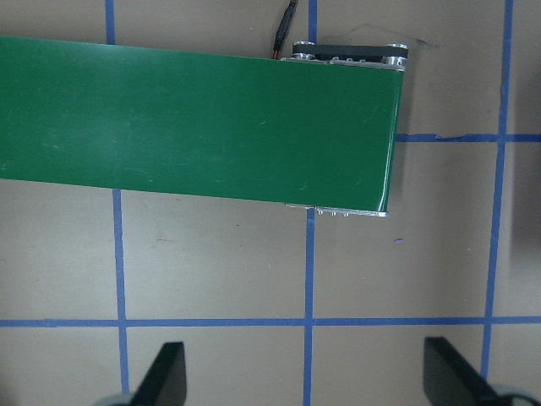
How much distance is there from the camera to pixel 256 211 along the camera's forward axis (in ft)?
1.633

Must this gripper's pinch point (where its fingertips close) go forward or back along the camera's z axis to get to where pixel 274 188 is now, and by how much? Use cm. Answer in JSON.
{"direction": "forward", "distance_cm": 26.2}

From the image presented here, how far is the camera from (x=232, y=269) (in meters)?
0.507

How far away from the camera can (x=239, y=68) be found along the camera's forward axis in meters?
0.408

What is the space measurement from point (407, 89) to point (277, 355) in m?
0.383

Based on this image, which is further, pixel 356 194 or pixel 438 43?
pixel 438 43

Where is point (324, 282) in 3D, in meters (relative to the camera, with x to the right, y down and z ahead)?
(0.063, 0.108, 0.511)

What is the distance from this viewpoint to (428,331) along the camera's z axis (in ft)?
1.713

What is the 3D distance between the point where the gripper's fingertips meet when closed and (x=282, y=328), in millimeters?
375

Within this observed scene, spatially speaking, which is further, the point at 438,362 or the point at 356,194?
the point at 356,194

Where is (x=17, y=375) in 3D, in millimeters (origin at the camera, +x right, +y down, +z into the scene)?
(-347, 236, 520)

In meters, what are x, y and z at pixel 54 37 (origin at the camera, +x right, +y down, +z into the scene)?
(-0.266, -0.196, 0.468)

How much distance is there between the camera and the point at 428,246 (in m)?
0.507

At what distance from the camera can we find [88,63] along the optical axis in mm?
406

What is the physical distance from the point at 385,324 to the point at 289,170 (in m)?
0.256

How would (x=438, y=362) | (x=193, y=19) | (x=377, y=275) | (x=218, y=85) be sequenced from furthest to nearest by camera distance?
(x=377, y=275) > (x=193, y=19) > (x=218, y=85) > (x=438, y=362)

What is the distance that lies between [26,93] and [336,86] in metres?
0.326

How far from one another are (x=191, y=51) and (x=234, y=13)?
0.225 ft

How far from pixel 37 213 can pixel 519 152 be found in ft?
2.020

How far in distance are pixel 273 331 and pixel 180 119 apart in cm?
29.7

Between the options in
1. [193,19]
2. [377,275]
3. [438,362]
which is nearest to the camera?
[438,362]

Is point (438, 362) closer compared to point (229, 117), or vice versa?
point (438, 362)

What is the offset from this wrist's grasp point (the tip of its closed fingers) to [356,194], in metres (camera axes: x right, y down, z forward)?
(0.077, -0.067, 0.264)

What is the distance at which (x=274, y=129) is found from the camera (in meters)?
0.416

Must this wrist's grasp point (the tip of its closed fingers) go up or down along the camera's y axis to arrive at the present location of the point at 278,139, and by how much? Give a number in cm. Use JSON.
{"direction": "up", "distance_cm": 12.5}

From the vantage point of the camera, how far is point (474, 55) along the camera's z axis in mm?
478

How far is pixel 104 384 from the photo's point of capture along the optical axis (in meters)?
0.524
